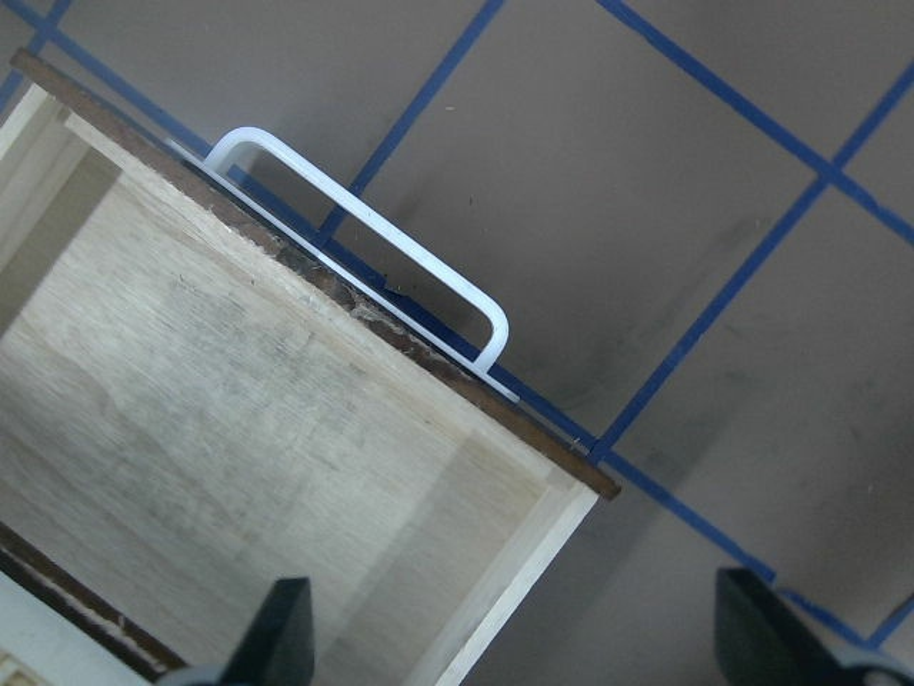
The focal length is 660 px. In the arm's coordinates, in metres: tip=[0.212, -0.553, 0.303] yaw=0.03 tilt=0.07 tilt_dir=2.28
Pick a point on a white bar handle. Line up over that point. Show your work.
White bar handle: pixel (236, 142)
Where the gripper would land: (503, 451)
Offset right in the image ~ -0.122 m
Offset up in the image ~ 0.148 m
Image right, in the arm's axes = (cos(yaw), sin(yaw)) = (cos(0.03), sin(0.03)) = (1.000, 0.030)
Image up, in the arm's axes = (-sin(yaw), cos(yaw)) = (-0.030, 1.000)
Move = offset right * image right + offset up * image up = -0.122 * (1.000, 0.030) + 0.148 * (-0.030, 1.000) = (-0.126, 0.144) m
New position = tip + move = (0.212, -0.553) + (-0.126, 0.144) = (0.086, -0.409) m
Length of the move = sqrt((-0.126)**2 + 0.144**2) = 0.191 m
Lined up before moving (within 0.02 m)? 0.191 >= 0.02, so no
